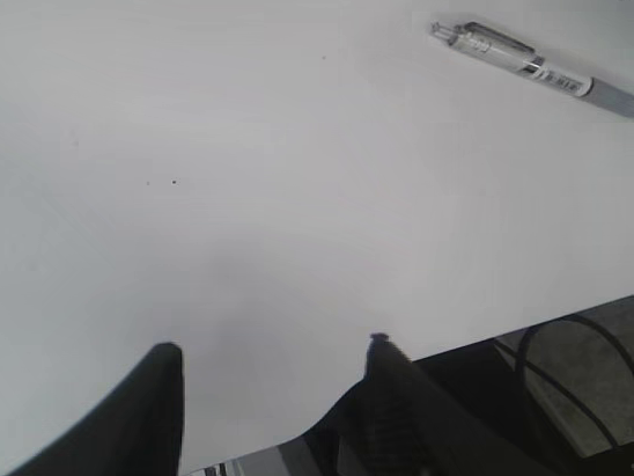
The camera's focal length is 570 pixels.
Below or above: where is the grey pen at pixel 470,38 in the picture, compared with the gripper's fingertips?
Above
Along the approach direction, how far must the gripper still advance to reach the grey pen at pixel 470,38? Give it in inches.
8 inches
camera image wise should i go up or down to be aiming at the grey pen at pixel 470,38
Up
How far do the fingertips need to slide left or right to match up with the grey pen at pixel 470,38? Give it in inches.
4 inches to the right
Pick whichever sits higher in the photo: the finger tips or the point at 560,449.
The finger tips
